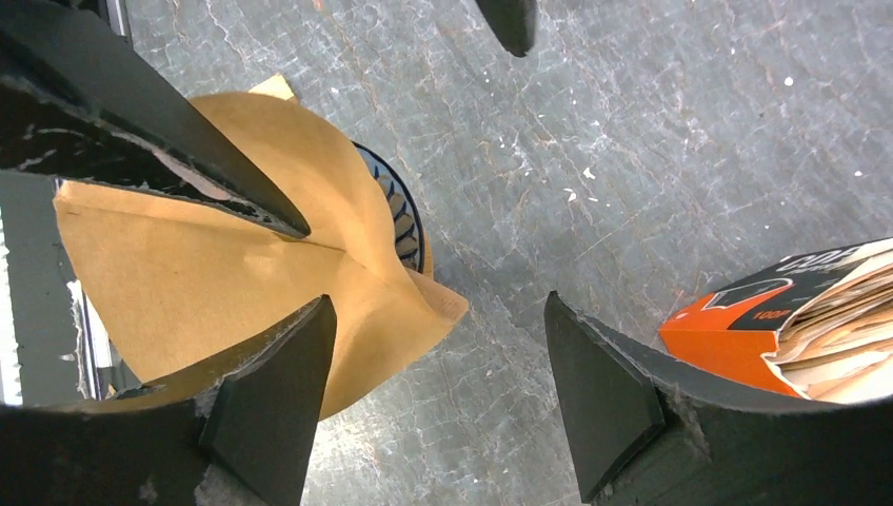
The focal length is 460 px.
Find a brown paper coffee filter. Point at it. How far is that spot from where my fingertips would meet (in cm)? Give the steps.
Where the fingertips would meet: pixel (439, 305), depth ≈ 15.0 cm
Brown paper coffee filter: pixel (194, 278), depth ≈ 15.2 cm
Ahead = object depth − fingertip depth = 15.2 − 15.0 = 0.2 cm
Right of the fingertips ≈ -8.2 cm
Down from the fingertips ≈ -0.9 cm
Total distance = √(ahead² + right² + down²) = √(0.2² + (-8.2)² + (-0.9)²) = 8.3 cm
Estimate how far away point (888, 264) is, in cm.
23.7
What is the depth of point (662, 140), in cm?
38.8
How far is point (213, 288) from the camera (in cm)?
15.4
